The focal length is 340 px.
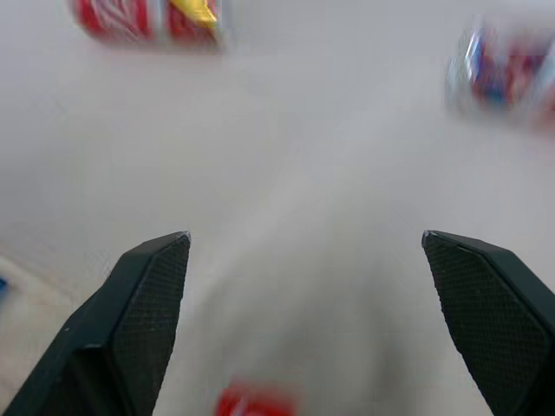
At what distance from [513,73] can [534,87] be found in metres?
0.019

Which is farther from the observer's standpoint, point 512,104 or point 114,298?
point 512,104

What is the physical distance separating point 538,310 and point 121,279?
0.255 ft

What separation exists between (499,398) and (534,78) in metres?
0.276

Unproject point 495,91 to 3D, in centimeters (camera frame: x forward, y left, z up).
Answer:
(26.3, -17.3, 9.0)

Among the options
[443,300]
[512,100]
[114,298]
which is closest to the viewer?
[114,298]

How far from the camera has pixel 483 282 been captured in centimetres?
7.4

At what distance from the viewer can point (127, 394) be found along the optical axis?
61 mm

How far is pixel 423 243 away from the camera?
104 mm

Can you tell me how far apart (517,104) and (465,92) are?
4.1 centimetres

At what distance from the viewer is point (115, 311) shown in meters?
0.060

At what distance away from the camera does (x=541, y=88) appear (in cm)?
25.5

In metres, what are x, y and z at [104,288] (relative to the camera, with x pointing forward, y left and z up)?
(0.065, 0.032, -0.016)

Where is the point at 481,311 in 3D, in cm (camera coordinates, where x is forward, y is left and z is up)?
(7.4, -4.6, -2.3)

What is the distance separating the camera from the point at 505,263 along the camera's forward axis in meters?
0.072

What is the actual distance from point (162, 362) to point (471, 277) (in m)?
0.073

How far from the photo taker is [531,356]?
0.060m

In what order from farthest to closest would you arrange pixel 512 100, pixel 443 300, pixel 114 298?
pixel 512 100 → pixel 443 300 → pixel 114 298

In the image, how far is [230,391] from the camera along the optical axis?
0.422ft

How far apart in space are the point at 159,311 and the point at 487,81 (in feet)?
0.961

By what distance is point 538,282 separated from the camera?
0.067m
